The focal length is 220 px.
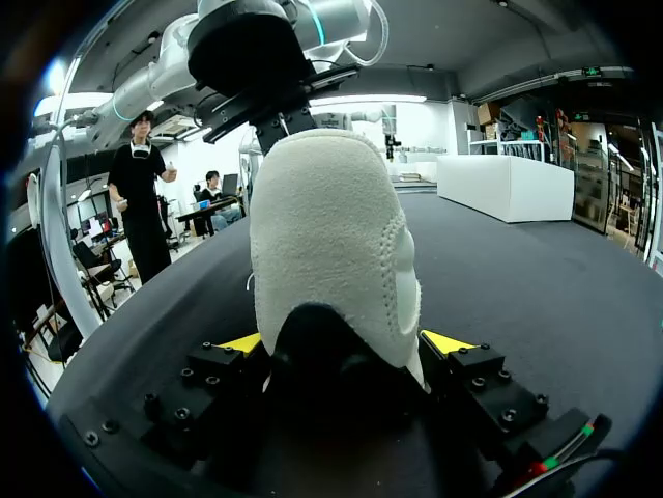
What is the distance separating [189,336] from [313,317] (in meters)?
0.155

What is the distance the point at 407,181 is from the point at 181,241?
4717 mm

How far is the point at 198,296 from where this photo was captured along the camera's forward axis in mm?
206

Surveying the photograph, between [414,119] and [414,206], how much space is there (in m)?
4.628

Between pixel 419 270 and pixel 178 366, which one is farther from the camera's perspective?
pixel 419 270

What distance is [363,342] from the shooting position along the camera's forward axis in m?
0.068

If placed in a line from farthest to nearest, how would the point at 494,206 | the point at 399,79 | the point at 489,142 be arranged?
the point at 399,79
the point at 489,142
the point at 494,206

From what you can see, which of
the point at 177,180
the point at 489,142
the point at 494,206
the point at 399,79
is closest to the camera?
the point at 494,206

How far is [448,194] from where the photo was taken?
61.9 cm

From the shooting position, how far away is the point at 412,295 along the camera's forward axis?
0.079 meters

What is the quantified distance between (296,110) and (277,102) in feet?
0.056

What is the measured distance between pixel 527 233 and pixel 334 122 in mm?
380

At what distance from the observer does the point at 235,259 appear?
304mm

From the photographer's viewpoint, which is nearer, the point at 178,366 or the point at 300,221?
the point at 300,221

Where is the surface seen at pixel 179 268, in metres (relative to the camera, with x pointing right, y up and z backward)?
(-0.291, -0.022, -0.297)

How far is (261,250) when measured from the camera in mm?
74

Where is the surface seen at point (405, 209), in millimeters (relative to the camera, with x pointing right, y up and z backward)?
(151, 119, -537)

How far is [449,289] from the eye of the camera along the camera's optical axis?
0.185 m

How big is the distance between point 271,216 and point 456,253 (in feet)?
0.819

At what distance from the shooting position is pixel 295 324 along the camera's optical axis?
0.221 feet

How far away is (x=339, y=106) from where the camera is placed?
154.84 inches

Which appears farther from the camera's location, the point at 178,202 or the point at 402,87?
the point at 178,202

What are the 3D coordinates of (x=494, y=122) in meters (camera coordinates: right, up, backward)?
(2.980, 2.668, -3.025)
